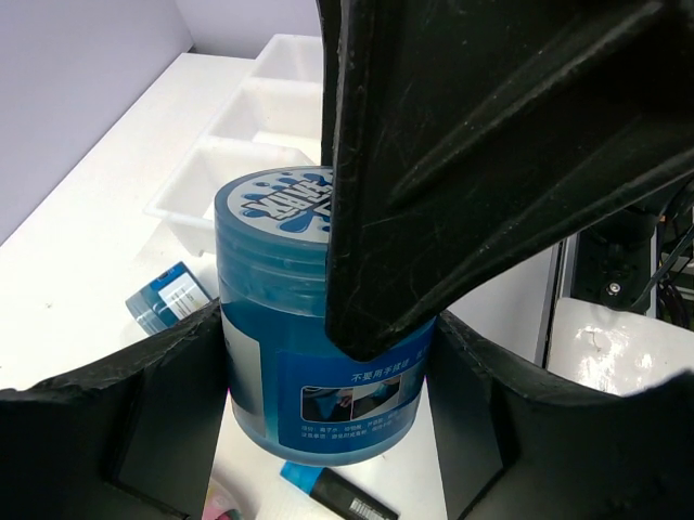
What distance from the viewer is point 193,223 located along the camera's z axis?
0.458 meters

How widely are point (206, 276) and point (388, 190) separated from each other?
18.46 inches

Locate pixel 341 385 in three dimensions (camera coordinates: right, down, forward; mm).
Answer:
(-1, 30, 106)

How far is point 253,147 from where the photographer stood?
508 mm

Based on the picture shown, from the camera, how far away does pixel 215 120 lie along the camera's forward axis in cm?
55.2

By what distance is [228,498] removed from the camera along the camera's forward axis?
34.8 cm

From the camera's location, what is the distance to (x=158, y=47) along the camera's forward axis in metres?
0.772

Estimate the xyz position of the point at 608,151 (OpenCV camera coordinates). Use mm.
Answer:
(42, -18, 67)

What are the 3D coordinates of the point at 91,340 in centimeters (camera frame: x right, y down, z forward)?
(-29.2, 8.8, 48.2)

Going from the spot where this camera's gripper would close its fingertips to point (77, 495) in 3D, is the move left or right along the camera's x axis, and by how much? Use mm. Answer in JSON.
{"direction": "left", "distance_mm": 36}

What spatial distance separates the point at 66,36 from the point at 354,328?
2.447 ft

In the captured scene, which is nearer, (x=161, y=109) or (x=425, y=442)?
(x=425, y=442)

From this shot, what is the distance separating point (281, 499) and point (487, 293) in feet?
0.925

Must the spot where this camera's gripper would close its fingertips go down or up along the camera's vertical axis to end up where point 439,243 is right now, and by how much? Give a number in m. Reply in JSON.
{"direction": "up", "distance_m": 0.021}

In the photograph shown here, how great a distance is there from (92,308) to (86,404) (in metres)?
0.519

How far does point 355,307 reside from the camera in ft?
0.289

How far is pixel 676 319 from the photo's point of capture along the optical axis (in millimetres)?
428

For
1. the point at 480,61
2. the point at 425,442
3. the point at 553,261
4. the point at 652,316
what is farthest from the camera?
the point at 553,261

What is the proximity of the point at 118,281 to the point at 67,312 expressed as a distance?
67mm

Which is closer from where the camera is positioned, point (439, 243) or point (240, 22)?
point (439, 243)

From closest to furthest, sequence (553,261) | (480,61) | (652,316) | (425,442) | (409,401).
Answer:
(480,61) → (409,401) → (425,442) → (652,316) → (553,261)

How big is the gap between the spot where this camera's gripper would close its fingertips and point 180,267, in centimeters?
34.0

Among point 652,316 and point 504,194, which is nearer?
point 504,194

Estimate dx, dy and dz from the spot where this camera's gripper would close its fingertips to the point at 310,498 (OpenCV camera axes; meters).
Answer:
(-0.025, 0.187, 0.216)

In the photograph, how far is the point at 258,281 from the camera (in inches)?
3.92

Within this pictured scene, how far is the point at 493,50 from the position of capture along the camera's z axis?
2.49 inches

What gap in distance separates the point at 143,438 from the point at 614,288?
460 mm
